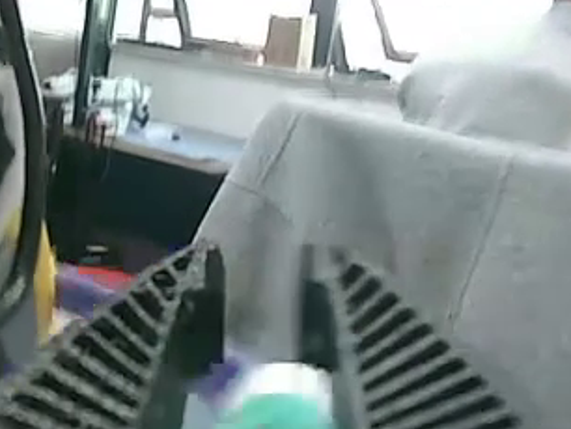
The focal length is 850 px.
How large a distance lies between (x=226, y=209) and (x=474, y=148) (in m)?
0.18

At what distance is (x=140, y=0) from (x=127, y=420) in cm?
242.5

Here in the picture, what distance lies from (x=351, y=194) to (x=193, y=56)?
179.8cm

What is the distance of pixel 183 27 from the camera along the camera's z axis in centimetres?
231.5

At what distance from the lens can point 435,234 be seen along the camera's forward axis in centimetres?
55.2

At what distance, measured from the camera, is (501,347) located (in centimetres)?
53.4

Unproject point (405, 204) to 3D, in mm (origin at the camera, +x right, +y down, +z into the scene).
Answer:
(79, -7, 560)

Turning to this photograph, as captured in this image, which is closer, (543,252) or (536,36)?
(543,252)

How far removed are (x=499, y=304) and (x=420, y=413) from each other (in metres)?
0.45

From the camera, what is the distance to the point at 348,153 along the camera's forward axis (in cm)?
57.4

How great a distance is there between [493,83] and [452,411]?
0.62 metres

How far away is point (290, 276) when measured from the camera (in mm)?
591

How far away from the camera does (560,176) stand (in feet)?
1.70

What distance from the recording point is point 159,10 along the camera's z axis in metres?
2.37

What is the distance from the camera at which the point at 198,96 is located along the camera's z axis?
2.29 meters

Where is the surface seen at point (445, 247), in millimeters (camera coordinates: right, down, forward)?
(103, 21, 550)

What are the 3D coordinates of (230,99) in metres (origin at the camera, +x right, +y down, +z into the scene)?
(-0.146, -0.303, 2.222)

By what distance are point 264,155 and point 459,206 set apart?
0.14 meters

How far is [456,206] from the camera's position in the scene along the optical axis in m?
0.55
